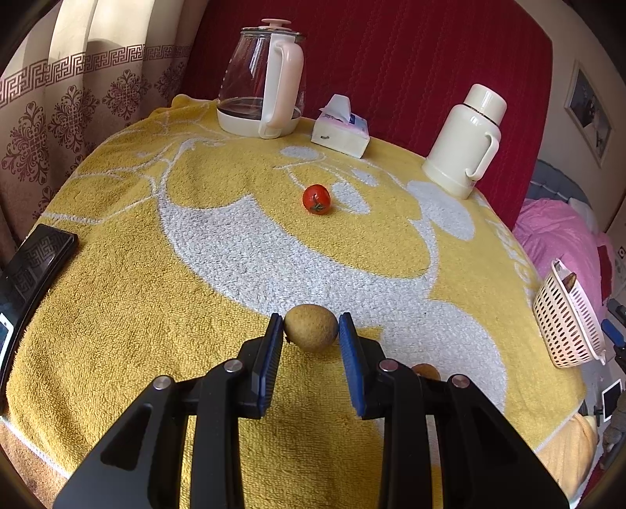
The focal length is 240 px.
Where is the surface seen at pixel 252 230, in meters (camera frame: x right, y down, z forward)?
(-0.048, -0.023, 0.196)

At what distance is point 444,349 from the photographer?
160 mm

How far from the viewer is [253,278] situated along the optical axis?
0.165m

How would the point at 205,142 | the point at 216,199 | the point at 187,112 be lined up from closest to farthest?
the point at 216,199, the point at 205,142, the point at 187,112

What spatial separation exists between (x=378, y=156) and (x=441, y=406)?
0.444 m

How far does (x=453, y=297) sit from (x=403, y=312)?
0.237ft

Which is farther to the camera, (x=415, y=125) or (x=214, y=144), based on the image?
(x=415, y=125)

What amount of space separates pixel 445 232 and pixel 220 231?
276 millimetres

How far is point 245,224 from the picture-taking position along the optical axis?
0.199 metres

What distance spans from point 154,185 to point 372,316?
23.3 centimetres

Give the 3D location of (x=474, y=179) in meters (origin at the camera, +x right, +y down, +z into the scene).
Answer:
(0.317, -0.153, 0.369)

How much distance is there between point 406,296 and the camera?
191 mm

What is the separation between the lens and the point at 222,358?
12.0cm

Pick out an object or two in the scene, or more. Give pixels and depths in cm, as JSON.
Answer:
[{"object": "brown kiwi", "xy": [310, 328], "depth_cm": 11.6}, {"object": "yellow towel", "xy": [117, 313], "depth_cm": 11.2}]

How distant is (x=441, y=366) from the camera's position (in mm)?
149

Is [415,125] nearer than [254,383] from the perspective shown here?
No

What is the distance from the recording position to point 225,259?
0.169 metres

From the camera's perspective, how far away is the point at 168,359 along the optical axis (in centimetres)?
10.8
